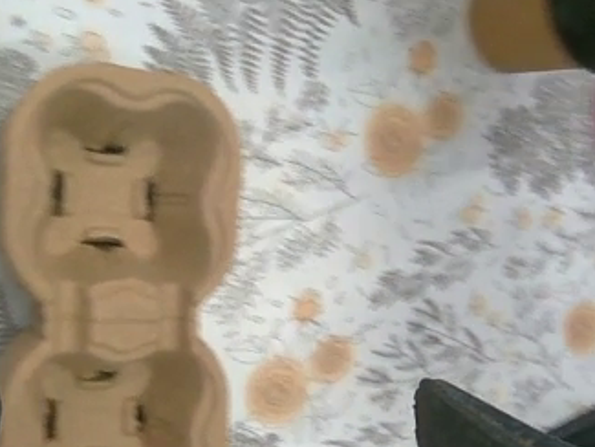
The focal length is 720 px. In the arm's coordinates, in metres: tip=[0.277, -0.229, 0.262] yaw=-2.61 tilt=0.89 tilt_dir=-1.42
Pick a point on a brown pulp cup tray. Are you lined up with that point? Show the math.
Brown pulp cup tray: at (121, 156)
Going straight down, the gripper lands at: (38, 325)
Gap right in the image ≈ 0.046 m
Gap up in the image ≈ 0.078 m
Image right, in the arm's axes = (cos(yaw), sin(yaw)) = (cos(-2.61), sin(-2.61)) = (-0.862, -0.507)
Image up, in the arm's axes = (-sin(yaw), cos(yaw)) = (0.507, -0.862)
Move = gap right · image right + gap up · image up = 0.046 · (-0.862, -0.507) + 0.078 · (0.507, -0.862) = (0.000, -0.091) m
Goal = tip + move = (0.277, -0.229) + (0.000, -0.091) = (0.277, -0.320) m
Length of the move = √(0.000² + (-0.091)²) = 0.091 m
Lined up (within 0.02 m)? 0.091 ≥ 0.02, so no
